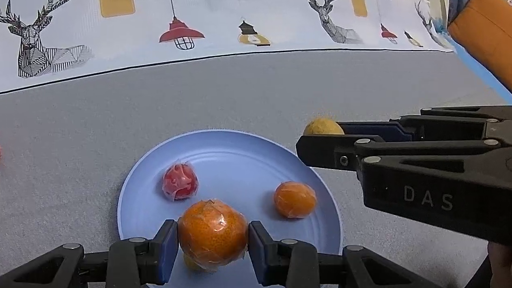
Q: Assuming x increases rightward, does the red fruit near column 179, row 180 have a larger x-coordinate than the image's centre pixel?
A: No.
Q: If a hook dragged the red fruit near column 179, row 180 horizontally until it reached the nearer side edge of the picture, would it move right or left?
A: Left.
